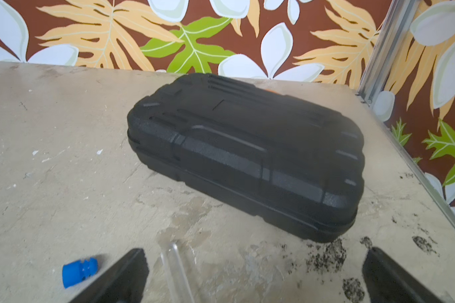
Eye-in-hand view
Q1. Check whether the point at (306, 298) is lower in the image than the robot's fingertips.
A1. yes

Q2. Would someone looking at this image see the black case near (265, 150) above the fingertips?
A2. yes

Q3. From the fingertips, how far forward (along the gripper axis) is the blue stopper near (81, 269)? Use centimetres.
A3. 4.6 centimetres

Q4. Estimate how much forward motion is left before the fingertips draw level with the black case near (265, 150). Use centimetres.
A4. 11.4 centimetres

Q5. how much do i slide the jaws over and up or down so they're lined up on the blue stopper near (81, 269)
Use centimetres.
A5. left by 13.3 centimetres and down by 7.5 centimetres

